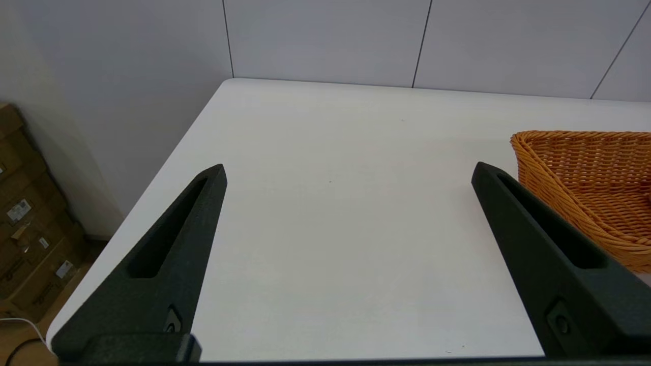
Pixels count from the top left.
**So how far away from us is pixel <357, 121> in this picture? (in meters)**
0.600

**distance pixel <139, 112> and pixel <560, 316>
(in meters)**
0.851

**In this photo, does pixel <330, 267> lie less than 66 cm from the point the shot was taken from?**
yes

